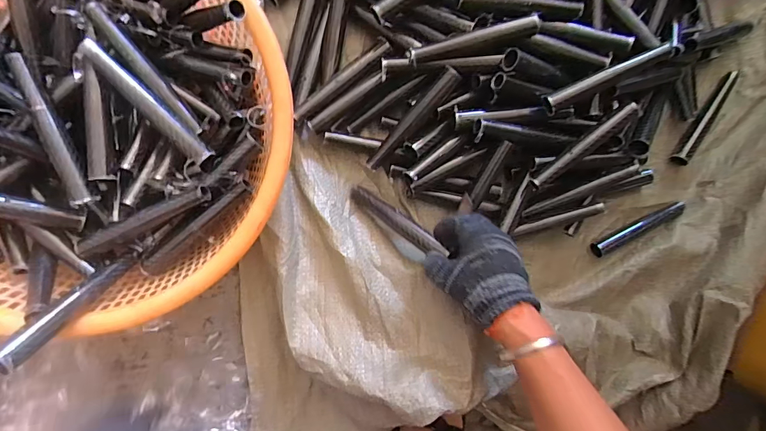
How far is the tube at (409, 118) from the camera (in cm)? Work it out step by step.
Edge pixels: (457, 71), (370, 168)
Physical span: about 15.7 cm
Span in the image = sqrt((457 - 370)^2 + (168 - 71)^2) = 130 px
Focal length: about 410 px
Distance from the camera = focal length * physical span / span in the image = 410 * 15.7 / 130 = 49.5 cm
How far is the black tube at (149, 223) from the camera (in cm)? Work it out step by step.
Edge pixels: (78, 254), (208, 190)
Physical span: about 15.0 cm
Span in the image = sqrt((208 - 78)^2 + (254 - 190)^2) = 145 px
Distance from the camera = focal length * physical span / span in the image = 410 * 15.0 / 145 = 42.4 cm
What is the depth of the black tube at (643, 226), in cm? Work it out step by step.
Edge pixels: (591, 252), (685, 203)
Physical span: about 14.9 cm
Span in the image = sqrt((685 - 591)^2 + (252 - 203)^2) = 106 px
Distance from the camera = focal length * physical span / span in the image = 410 * 14.9 / 106 = 57.6 cm
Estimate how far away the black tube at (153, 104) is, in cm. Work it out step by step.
Edge pixels: (81, 42), (211, 166)
Physical span: about 17.7 cm
Span in the image = sqrt((211 - 81)^2 + (166 - 42)^2) = 180 px
Distance from the camera = focal length * physical span / span in the image = 410 * 17.7 / 180 = 40.3 cm
